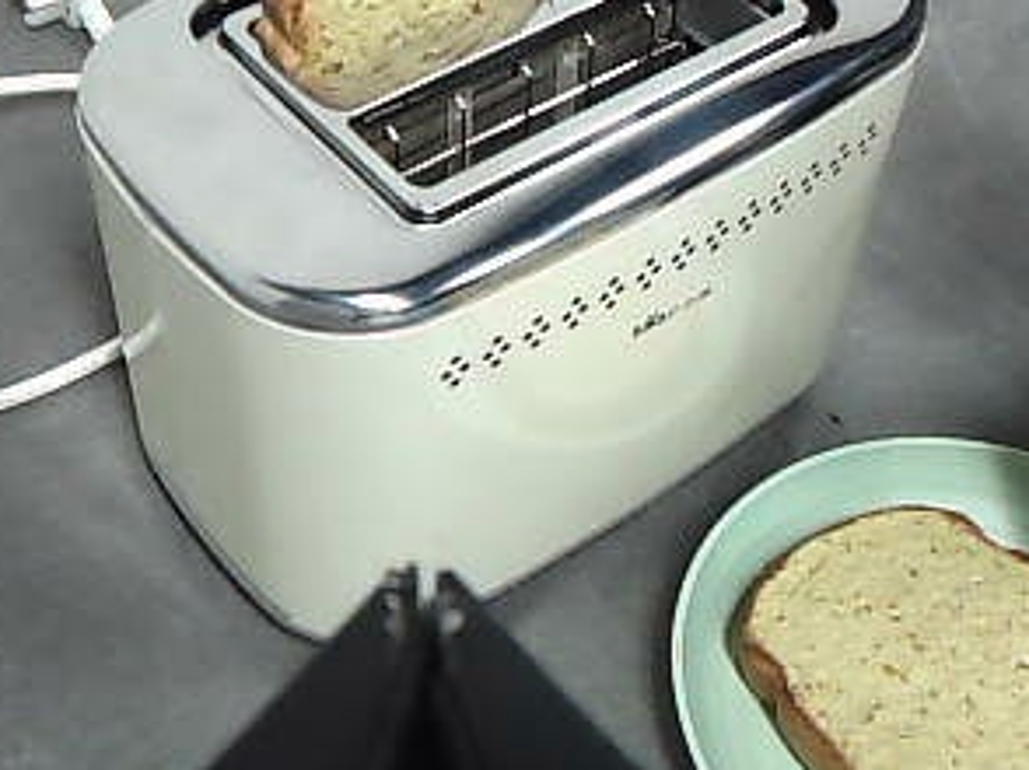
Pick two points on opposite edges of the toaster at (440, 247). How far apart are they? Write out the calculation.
Physical span: about 25.7 cm
Opposite edges: (128, 368), (912, 65)
Span in pixels = sqrt((912 - 128)^2 + (368 - 65)^2) = 841 px
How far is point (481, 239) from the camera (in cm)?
40.7
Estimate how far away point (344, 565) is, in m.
0.479
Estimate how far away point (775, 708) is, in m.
0.503
